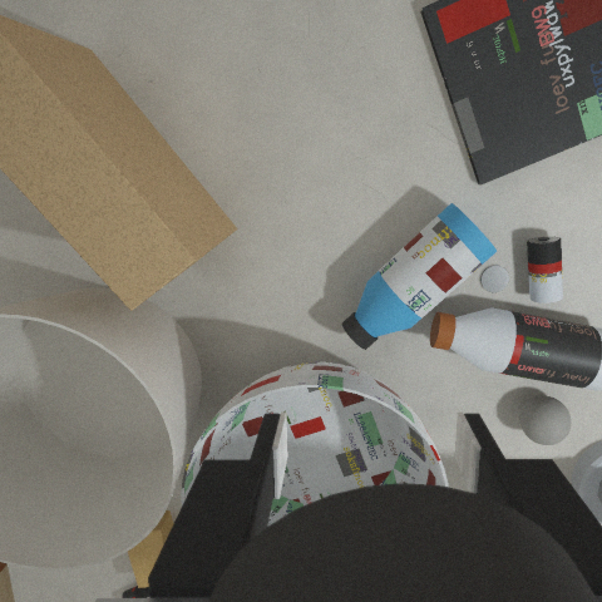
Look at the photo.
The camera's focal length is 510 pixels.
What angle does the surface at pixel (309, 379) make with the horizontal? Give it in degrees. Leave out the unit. 87
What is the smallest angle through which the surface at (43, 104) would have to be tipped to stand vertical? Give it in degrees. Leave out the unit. 90
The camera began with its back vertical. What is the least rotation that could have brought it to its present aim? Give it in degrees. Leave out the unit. 72
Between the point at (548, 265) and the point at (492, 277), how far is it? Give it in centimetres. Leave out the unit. 4.7
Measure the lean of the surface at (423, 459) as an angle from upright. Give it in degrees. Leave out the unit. 17
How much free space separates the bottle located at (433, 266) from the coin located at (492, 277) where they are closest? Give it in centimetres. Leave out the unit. 2.2
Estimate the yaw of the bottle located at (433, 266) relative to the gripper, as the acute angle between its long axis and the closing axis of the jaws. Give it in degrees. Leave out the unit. 45
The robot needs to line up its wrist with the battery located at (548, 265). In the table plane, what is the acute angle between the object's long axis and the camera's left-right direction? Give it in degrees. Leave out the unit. 80
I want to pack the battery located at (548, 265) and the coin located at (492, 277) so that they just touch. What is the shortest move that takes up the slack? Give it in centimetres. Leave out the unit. 1.6
